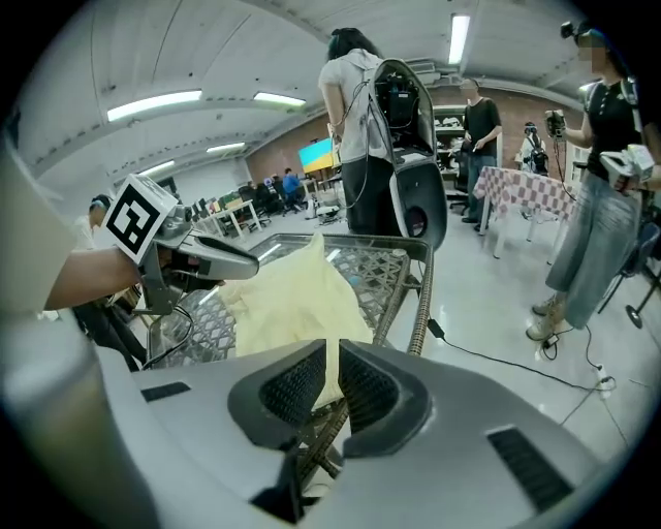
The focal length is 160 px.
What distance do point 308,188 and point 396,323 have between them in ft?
16.292

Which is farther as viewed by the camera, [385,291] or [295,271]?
[295,271]

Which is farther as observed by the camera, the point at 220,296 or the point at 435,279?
the point at 435,279

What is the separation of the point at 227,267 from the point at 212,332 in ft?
0.749

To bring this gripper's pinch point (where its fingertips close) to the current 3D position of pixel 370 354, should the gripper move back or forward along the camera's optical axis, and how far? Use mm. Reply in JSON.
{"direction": "back", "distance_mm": 24}

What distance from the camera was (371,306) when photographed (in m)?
0.258

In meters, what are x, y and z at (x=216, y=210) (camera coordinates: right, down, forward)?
(-2.625, -1.232, 3.030)

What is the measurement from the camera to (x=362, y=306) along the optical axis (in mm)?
263

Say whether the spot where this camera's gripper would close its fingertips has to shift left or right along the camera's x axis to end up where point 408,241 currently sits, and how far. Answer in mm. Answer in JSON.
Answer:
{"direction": "right", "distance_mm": 208}

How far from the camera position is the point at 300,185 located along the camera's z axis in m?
4.175

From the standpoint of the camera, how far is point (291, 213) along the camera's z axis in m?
4.271

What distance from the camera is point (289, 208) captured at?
445.4 centimetres

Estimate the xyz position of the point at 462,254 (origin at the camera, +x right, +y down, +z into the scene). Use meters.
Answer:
(1.277, -0.090, 1.267)

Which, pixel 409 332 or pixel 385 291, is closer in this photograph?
pixel 409 332

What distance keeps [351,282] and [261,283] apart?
197 mm

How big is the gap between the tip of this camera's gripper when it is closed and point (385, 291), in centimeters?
20.0

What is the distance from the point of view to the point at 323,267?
329mm

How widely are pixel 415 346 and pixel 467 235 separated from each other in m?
2.074

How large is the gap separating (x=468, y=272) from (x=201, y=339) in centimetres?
165.1

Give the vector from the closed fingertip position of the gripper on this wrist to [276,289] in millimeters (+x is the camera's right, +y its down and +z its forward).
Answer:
(-99, -3, 188)

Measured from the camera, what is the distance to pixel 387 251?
1.245 feet

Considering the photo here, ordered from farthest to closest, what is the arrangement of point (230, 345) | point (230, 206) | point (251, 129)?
point (251, 129) > point (230, 206) > point (230, 345)

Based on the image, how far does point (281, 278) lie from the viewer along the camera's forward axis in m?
0.325

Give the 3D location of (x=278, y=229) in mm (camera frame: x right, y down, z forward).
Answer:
(-1121, -727, 3214)

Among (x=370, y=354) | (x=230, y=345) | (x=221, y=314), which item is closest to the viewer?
(x=370, y=354)

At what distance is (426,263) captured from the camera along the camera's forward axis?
0.297 metres

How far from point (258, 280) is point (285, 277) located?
7.7 cm
